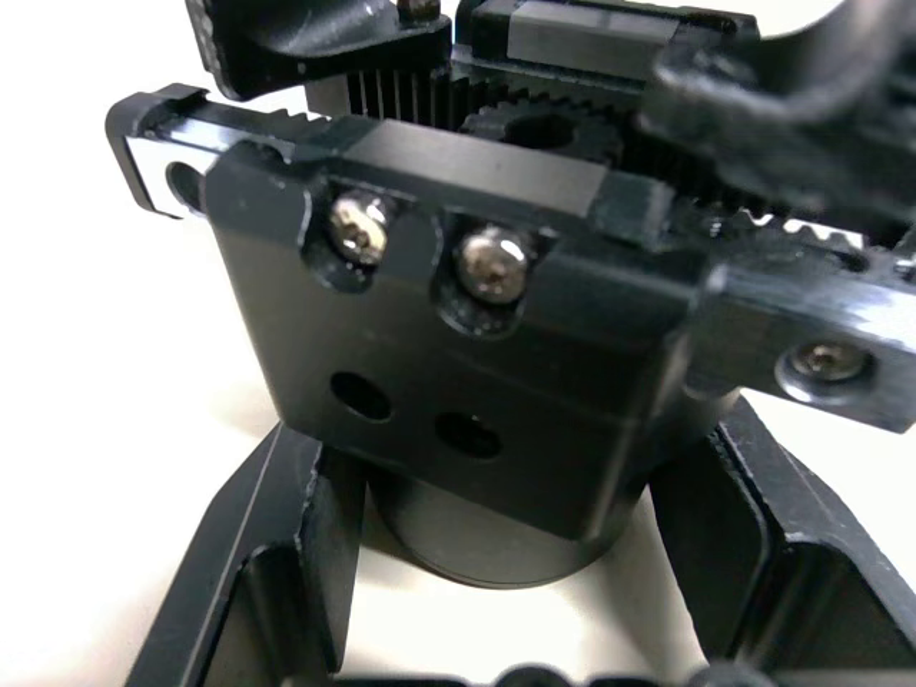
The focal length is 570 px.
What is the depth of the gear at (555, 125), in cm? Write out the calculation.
Actual size ≈ 1.5 cm
Endpoints: (481, 110), (621, 140)
Size in the image = √((621 − 481)² + (140 − 110)²) = 143 px
Distance from the camera = focal length × actual size ÷ size in the image = 570 × 1.5 ÷ 143 = 6.0 cm
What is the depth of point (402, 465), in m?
0.060
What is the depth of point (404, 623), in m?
0.083
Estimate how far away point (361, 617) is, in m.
0.084
